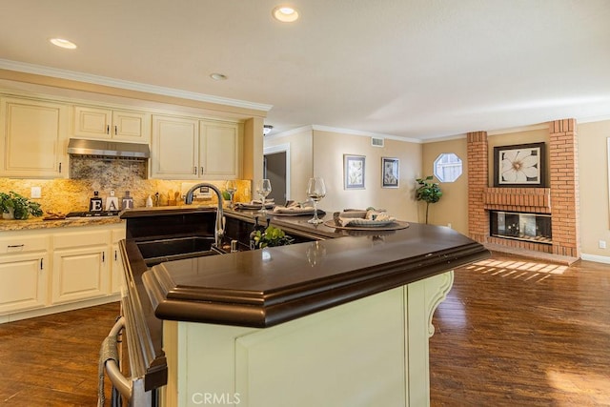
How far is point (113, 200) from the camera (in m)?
3.635
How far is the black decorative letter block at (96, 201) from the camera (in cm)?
354.3
